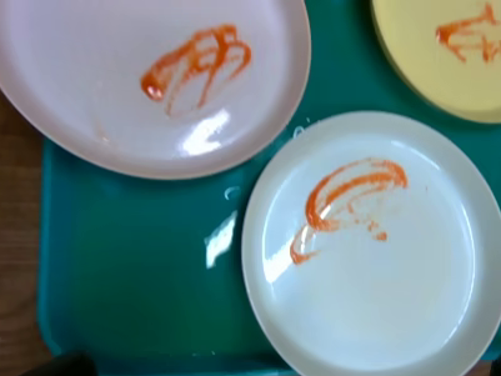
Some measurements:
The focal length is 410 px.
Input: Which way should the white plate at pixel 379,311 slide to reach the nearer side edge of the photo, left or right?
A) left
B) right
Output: B
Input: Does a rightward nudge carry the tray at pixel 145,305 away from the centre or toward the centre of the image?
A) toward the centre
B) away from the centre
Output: A
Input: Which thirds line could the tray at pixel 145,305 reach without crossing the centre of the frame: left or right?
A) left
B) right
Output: A
